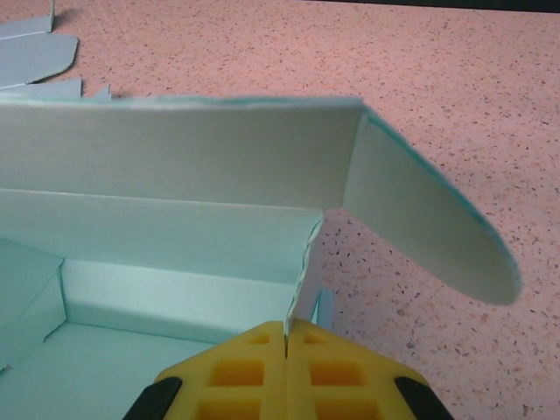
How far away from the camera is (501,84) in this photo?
11.06 inches

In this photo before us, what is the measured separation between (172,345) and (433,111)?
251 mm

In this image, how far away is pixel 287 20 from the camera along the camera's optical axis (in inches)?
13.97

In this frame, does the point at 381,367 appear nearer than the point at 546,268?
Yes

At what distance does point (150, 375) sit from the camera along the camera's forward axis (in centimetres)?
18.3

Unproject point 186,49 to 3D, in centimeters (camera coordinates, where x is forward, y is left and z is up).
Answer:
(33.7, 9.4, 16.3)

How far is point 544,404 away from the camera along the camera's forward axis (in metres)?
0.159

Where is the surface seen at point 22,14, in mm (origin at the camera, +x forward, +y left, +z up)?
(399, 304, 233)

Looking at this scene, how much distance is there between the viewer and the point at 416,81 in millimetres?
289

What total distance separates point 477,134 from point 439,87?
58 mm

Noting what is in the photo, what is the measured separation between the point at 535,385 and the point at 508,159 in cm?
14.7

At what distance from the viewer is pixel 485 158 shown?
0.240 metres

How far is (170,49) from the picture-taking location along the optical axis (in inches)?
13.39

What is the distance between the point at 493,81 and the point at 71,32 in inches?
16.75

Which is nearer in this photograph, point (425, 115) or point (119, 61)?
point (425, 115)

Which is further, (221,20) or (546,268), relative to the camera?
(221,20)

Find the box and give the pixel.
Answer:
[175, 175]

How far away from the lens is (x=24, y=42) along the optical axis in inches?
14.18
